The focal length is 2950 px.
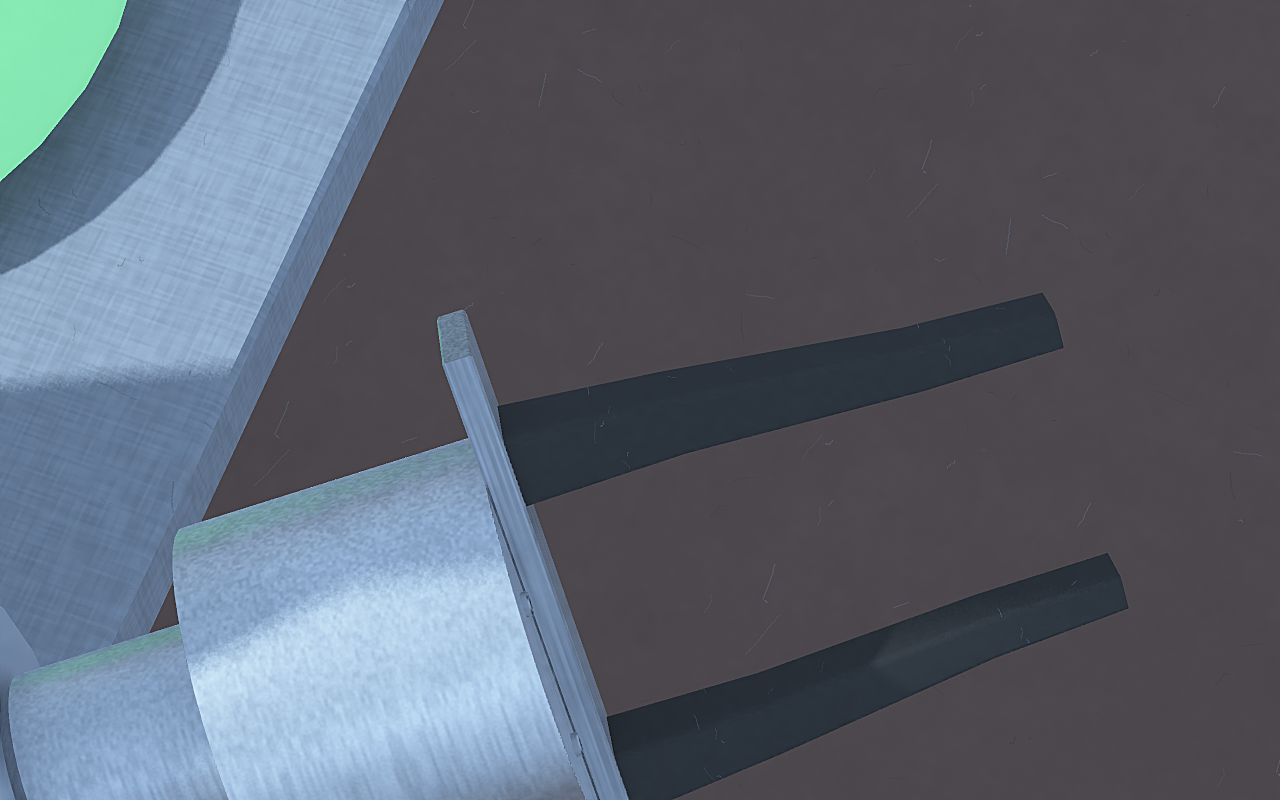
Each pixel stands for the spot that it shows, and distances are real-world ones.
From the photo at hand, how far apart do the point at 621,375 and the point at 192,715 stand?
1239mm

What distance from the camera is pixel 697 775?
2.000ft

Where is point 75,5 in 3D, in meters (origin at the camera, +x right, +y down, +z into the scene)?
(-0.155, -0.108, 0.810)

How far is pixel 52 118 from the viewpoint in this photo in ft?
2.585

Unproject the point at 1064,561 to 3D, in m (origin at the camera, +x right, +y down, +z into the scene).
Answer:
(0.254, 0.096, 1.763)

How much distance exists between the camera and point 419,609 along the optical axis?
1.841ft

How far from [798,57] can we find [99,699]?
1378 mm

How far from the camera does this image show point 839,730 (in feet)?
5.624

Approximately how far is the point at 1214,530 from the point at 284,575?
4.177 ft

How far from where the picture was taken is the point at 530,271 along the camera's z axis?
6.051 ft

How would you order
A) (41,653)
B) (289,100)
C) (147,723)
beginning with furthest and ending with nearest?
1. (289,100)
2. (41,653)
3. (147,723)

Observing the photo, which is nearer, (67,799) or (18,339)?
(67,799)

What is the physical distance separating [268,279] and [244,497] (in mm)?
995

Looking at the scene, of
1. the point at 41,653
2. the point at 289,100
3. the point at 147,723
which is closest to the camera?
the point at 147,723

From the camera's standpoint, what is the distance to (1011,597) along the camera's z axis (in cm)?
60.9

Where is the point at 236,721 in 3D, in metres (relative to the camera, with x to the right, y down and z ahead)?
(-0.077, 0.061, 0.560)

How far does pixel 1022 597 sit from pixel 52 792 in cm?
19.9

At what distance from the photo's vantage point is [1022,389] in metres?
1.812

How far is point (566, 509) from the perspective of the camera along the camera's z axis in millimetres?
1774

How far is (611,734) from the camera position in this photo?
0.612 meters

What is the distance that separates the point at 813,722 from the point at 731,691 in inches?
0.73

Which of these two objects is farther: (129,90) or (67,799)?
(129,90)

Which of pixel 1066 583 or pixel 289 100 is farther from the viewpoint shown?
pixel 289 100
